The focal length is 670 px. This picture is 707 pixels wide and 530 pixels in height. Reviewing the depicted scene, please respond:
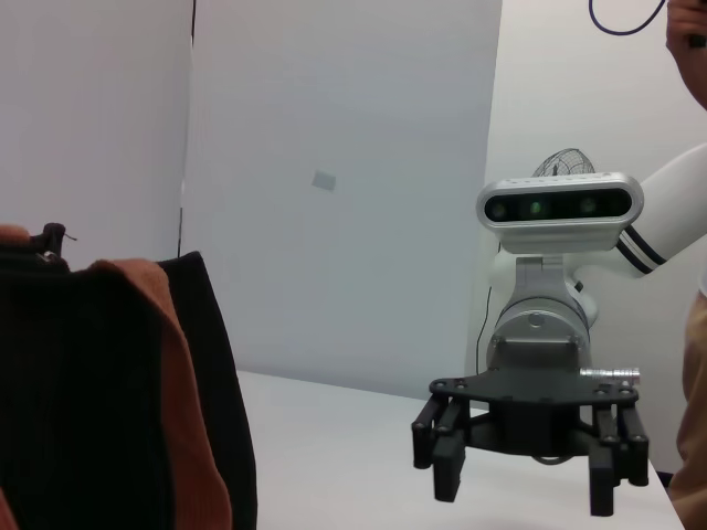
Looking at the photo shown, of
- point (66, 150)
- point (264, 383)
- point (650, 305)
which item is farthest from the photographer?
point (650, 305)

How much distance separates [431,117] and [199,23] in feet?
1.125

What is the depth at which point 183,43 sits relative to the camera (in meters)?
0.905

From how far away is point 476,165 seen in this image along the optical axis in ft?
2.640

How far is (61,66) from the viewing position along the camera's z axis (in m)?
0.704

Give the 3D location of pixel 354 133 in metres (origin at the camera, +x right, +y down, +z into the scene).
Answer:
(0.010, -0.170, 0.847)

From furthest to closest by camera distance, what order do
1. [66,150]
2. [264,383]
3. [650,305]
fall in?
[650,305]
[264,383]
[66,150]

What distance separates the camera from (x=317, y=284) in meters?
0.879

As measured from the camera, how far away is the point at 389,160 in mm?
836

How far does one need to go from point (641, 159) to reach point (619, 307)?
392 millimetres

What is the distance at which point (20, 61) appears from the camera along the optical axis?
653mm

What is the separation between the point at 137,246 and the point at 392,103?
366mm

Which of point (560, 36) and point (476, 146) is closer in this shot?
point (476, 146)

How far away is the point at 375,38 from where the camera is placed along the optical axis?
829 millimetres

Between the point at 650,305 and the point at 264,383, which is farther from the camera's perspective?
the point at 650,305

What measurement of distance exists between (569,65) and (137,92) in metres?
1.333

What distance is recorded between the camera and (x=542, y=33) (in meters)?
1.814

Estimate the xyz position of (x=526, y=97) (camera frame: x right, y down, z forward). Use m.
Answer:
(0.489, -0.463, 1.838)

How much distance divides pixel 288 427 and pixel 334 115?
0.396m

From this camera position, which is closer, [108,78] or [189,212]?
[108,78]

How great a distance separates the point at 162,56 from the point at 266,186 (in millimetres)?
208

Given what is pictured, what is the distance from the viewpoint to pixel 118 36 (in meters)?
0.783

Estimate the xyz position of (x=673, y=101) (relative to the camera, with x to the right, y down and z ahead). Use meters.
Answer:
(0.838, -0.429, 1.742)
